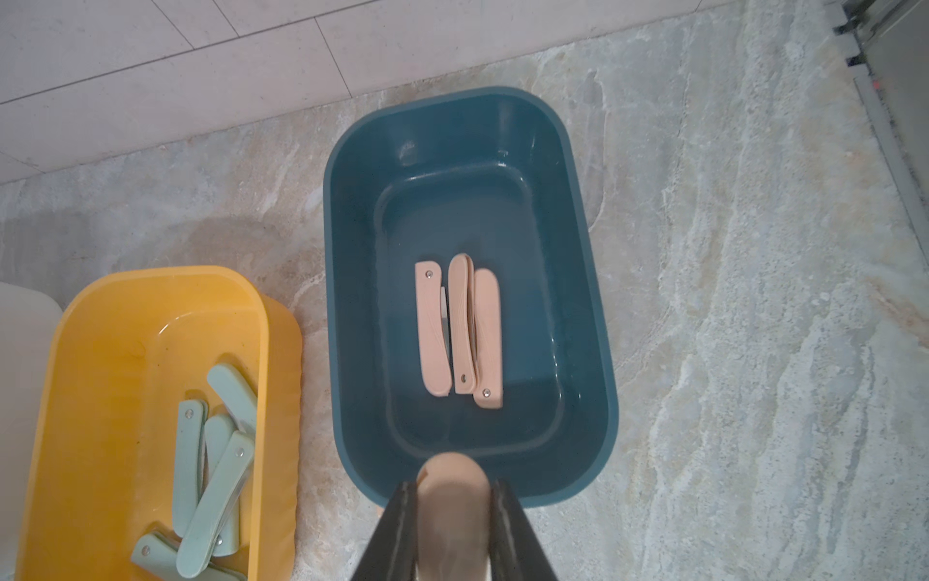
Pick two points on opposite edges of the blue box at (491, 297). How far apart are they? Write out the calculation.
Actual size ≈ 16.7 cm
Opposite edges: (327, 308), (599, 291)
Size in pixels = sqrt((599 - 327)^2 + (308 - 291)^2) = 273 px
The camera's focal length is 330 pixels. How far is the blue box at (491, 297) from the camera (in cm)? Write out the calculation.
Distance from the camera = focal length * actual size / size in pixels = 330 * 16.7 / 273 = 20.2 cm
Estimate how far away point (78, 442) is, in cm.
24.2
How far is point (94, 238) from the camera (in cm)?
32.3
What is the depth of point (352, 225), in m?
0.247
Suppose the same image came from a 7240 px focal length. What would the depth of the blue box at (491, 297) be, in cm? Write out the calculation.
Distance from the camera = focal length * actual size / size in pixels = 7240 * 16.7 / 273 = 442.9 cm
